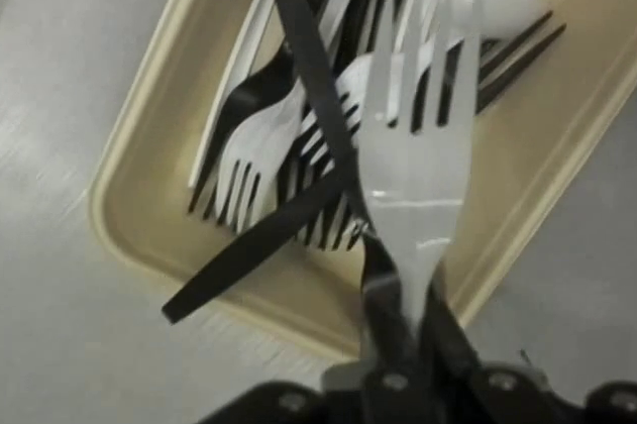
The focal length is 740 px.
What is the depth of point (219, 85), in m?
0.278
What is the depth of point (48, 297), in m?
0.327
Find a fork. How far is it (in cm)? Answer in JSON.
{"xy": [412, 164], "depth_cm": 17.8}
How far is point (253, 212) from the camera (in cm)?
28.3
